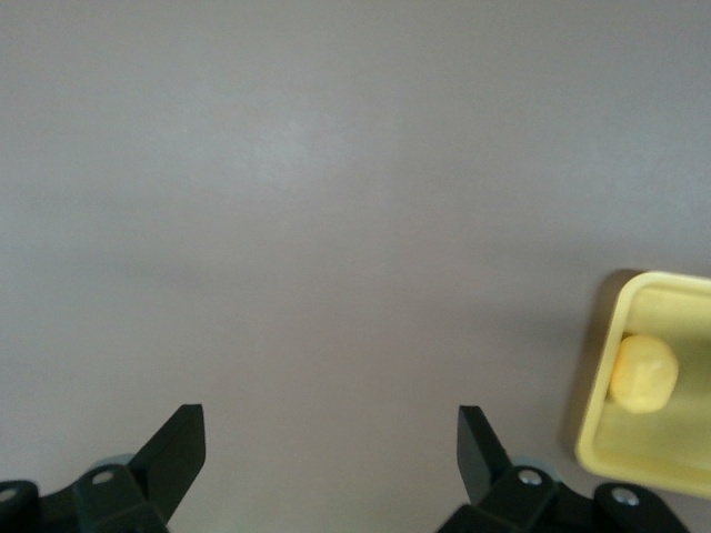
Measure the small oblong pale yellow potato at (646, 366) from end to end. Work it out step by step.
Real size ≈ 9.2 cm
Edge pixels: (635, 412), (654, 336)
Apparent size = sqrt((654 - 635)^2 + (412 - 336)^2) = 78 px
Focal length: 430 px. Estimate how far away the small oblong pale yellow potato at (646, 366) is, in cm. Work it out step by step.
Depth = focal length * real size / apparent size = 430 * 9.2 / 78 = 50.7 cm
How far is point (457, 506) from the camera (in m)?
0.606
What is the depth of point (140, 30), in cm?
56.8
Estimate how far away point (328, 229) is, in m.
0.570
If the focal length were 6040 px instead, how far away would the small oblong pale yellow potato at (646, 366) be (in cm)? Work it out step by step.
Depth = focal length * real size / apparent size = 6040 * 9.2 / 78 = 712.4 cm
